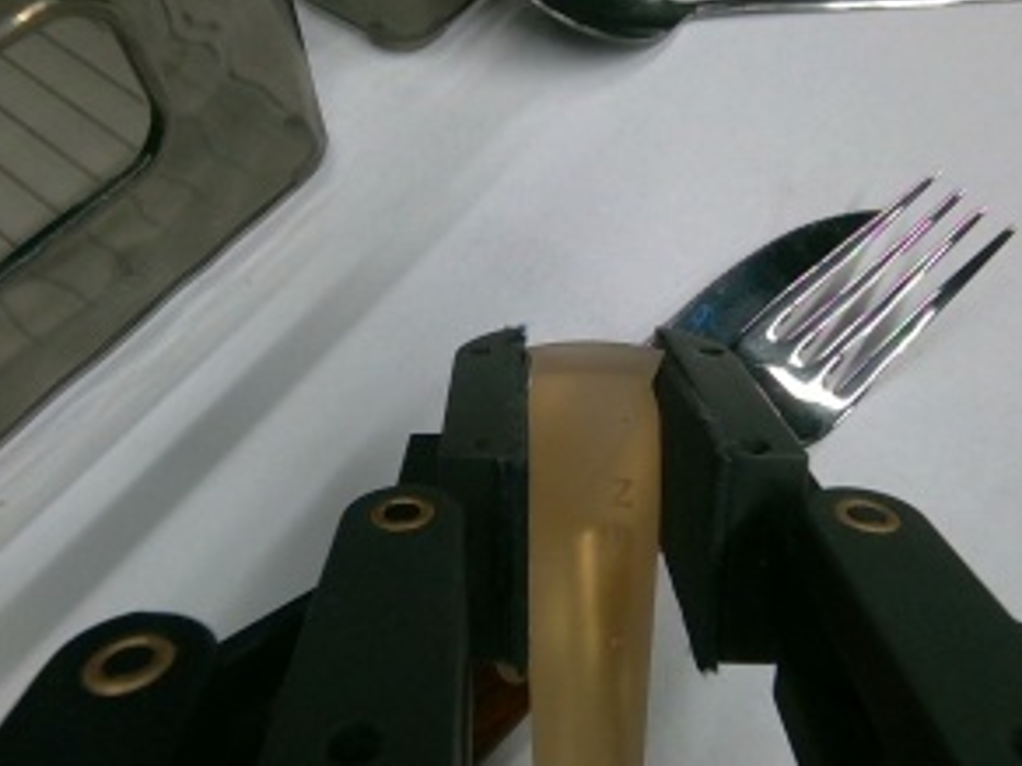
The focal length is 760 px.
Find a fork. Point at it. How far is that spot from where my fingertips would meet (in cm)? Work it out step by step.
Where the fingertips would meet: at (586, 396), depth: about 11.4 cm
Fork: at (834, 330), depth: about 15.0 cm
Forward = object depth - fingertip depth = 15.0 - 11.4 = 3.6 cm
Right of the fingertips: about 5.2 cm
Down from the fingertips: about -1.1 cm
Total distance = sqrt(forward^2 + right^2 + down^2) = sqrt(3.6^2 + 5.2^2 + (-1.1)^2) = 6.4 cm
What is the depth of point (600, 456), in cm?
9.2
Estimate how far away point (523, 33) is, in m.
0.19
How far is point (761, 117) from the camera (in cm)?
17.7
